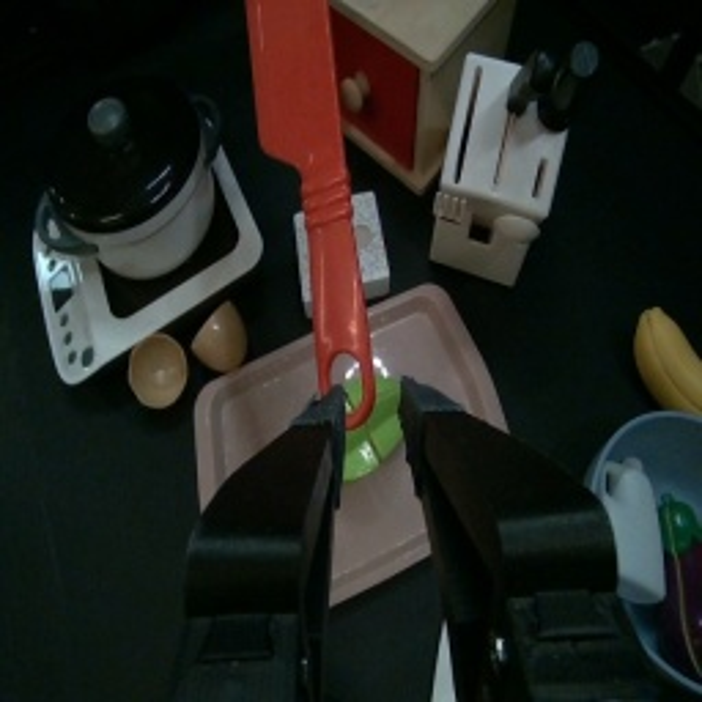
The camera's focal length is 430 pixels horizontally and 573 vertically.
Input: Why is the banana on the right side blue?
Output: It isn't blue; it's yellow.
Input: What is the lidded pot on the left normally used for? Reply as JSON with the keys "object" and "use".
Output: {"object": "lidded pot", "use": "cooking food such as soups or stews"}
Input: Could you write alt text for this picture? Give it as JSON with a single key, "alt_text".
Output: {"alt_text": "Black gripper jaws around the end of a red toy knife, above a tray on a dark surface with a toy pot, a banana and other play kitchen items nearby."}
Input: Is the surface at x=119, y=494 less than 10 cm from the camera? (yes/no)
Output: No.
